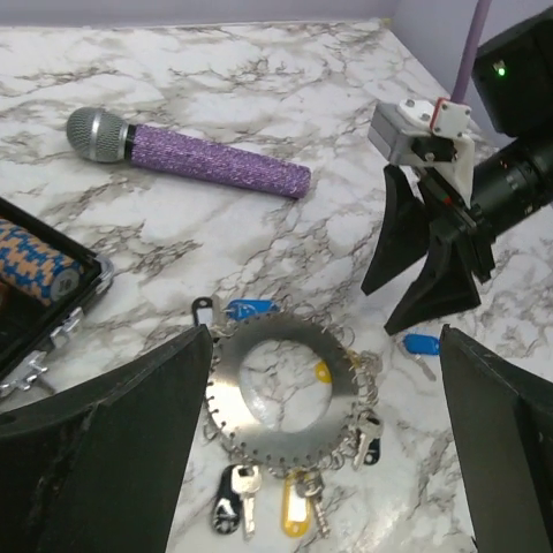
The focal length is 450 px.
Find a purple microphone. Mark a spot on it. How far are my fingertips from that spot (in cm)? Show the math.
Where the fingertips would meet: at (324, 339), depth ≈ 14.9 cm
Purple microphone: at (99, 135), depth ≈ 41.4 cm
Ahead = object depth - fingertip depth = 41.4 - 14.9 = 26.5 cm
Right of the fingertips ≈ -22.0 cm
Down from the fingertips ≈ -15.4 cm
Total distance = √(ahead² + right² + down²) = √(26.5² + (-22.0)² + (-15.4)²) = 37.7 cm
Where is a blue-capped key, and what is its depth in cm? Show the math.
Position in the image: (240, 310)
Edges: (226, 311), (275, 305)
Span in the image = √((275 - 226)² + (311 - 305)²) = 49 px
Actual span ≈ 4.7 cm
Distance from the camera = focal length × actual span / span in the image = 450 × 4.7 / 49 = 43.2 cm
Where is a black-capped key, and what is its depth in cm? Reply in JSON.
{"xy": [227, 513], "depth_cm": 33.1}
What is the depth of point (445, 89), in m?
0.844
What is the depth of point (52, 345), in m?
0.324
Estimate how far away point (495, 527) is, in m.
0.098
